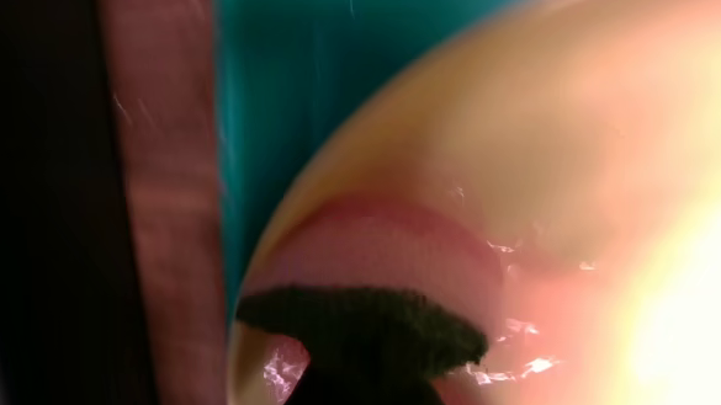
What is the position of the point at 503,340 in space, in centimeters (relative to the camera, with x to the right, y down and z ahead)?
(3.6, 3.4, 9.9)

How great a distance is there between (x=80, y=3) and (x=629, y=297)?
0.142 metres

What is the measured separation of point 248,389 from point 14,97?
94 mm

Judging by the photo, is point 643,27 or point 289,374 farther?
point 289,374

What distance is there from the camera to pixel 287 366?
102mm

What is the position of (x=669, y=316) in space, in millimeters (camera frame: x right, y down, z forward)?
(73, 27, 93)

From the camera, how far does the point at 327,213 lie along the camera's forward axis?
89 millimetres

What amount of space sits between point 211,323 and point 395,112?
3.02 inches

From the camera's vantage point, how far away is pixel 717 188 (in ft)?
0.271

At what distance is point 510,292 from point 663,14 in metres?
0.065

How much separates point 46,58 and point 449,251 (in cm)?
10.3

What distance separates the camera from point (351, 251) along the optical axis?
8.3cm

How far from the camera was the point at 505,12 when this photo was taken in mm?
80

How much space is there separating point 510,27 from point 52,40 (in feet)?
0.333

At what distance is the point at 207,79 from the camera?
0.300 feet

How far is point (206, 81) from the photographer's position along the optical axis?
0.301 feet

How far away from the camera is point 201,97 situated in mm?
93

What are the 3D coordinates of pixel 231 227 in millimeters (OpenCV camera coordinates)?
(-33, 6, 102)

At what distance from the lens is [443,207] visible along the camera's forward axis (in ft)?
0.304
